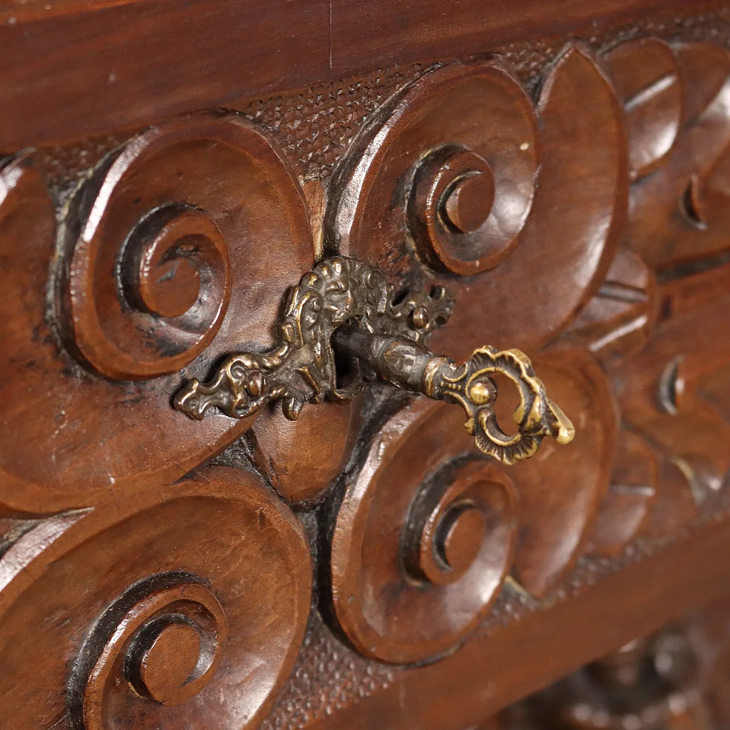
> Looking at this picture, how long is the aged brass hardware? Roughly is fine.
10 cm
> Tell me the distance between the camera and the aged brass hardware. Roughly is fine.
42 cm
